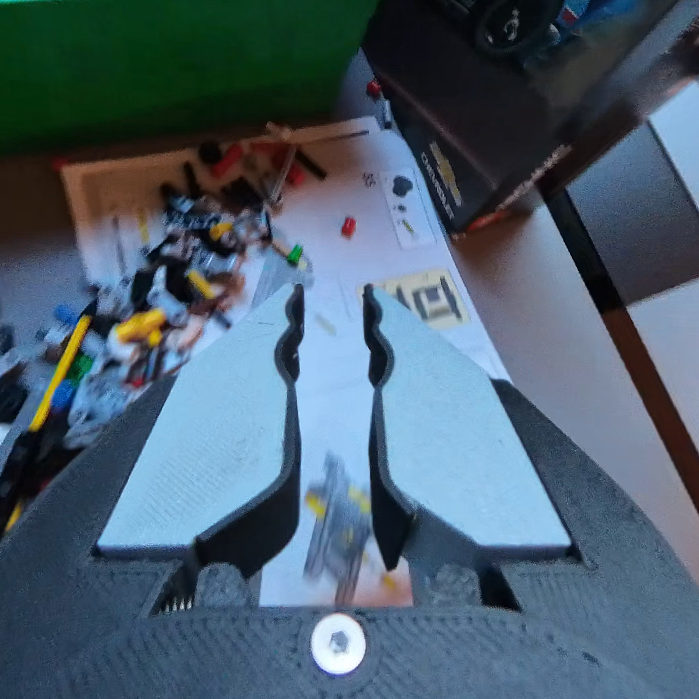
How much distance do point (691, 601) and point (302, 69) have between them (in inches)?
10.37

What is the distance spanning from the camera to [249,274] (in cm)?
25.4

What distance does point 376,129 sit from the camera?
291 millimetres

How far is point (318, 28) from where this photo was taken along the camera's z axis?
0.691 ft

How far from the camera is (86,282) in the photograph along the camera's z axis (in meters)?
0.237

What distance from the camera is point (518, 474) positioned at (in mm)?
76

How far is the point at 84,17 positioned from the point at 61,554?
20.2 cm

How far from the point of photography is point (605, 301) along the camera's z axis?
11.88 inches

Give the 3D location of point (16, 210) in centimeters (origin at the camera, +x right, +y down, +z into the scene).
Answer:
(-18.1, -7.6, 23.7)

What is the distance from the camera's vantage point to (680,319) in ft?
1.014

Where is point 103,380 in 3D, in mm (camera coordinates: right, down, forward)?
(-120, 14, 218)

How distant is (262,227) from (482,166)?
0.403 ft

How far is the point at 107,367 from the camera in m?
0.222

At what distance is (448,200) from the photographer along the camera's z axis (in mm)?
275

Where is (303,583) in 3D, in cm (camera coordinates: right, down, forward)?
(-2.1, 10.2, 20.4)
